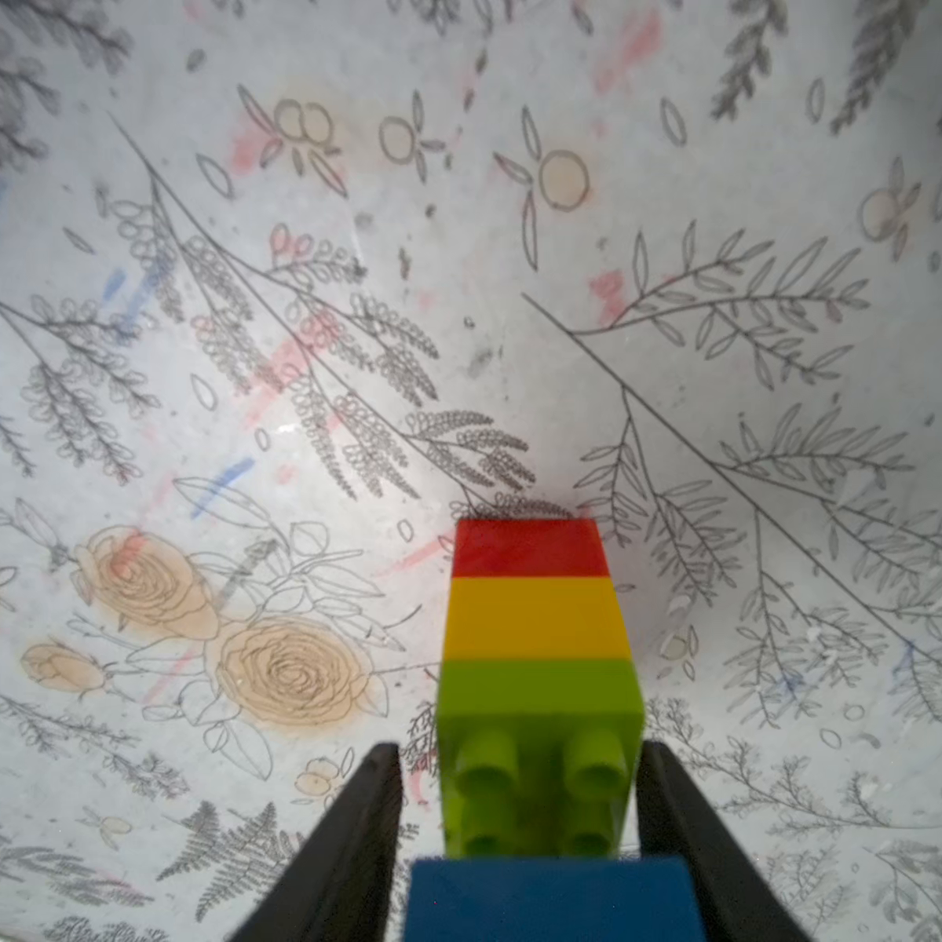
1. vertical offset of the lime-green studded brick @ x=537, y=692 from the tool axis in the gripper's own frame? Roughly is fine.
On the wrist cam picture, the lime-green studded brick @ x=537, y=692 is away from where the fingers aim, vertically, by 2 centimetres up.
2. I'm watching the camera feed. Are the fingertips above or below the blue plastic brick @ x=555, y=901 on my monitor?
The fingertips appear above the blue plastic brick @ x=555, y=901 in the image.
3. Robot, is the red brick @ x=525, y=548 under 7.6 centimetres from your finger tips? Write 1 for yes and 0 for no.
1
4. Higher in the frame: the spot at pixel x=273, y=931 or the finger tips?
The finger tips are higher in the frame.
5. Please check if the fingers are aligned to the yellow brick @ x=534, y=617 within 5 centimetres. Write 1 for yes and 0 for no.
1
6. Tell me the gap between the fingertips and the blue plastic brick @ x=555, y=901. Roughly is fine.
The blue plastic brick @ x=555, y=901 sits 4 centimetres from the gripper's fingertips.
